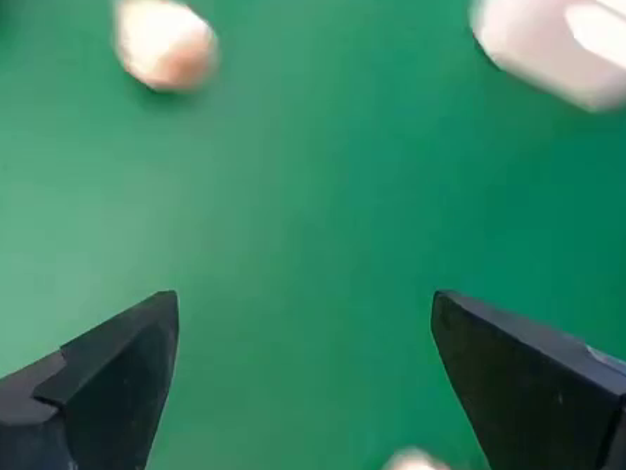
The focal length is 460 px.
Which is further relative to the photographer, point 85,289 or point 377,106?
point 377,106

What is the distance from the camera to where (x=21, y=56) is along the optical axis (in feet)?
0.773

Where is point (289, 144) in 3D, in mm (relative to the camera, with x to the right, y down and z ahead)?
(-16, -57, 286)

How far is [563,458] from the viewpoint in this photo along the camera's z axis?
0.071 meters

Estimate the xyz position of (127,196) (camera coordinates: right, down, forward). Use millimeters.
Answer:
(-103, -21, 243)

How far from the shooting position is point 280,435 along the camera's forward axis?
24.9cm

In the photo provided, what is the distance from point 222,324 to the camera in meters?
0.249

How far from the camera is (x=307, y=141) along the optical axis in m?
0.291

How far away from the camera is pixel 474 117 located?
0.345 meters

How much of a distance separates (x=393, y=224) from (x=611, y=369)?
232 millimetres

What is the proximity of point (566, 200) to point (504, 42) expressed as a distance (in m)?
0.125

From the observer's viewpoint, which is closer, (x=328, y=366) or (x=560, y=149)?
(x=328, y=366)

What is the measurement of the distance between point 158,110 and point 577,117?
1.061ft

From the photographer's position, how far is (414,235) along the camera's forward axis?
1.005ft

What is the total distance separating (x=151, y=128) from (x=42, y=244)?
0.087 metres

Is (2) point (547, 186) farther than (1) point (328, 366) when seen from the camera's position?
Yes

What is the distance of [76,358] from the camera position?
6.8cm

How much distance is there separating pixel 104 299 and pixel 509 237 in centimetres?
27.0

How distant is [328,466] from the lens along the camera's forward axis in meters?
0.256

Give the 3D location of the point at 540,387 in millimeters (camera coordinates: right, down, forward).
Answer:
(35, 24, 75)

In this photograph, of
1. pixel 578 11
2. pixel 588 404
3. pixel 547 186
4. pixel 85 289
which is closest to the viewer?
pixel 588 404

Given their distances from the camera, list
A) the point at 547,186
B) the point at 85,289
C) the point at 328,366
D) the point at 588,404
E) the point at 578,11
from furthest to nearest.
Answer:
the point at 547,186 → the point at 578,11 → the point at 328,366 → the point at 85,289 → the point at 588,404

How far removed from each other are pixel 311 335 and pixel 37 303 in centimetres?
14.9
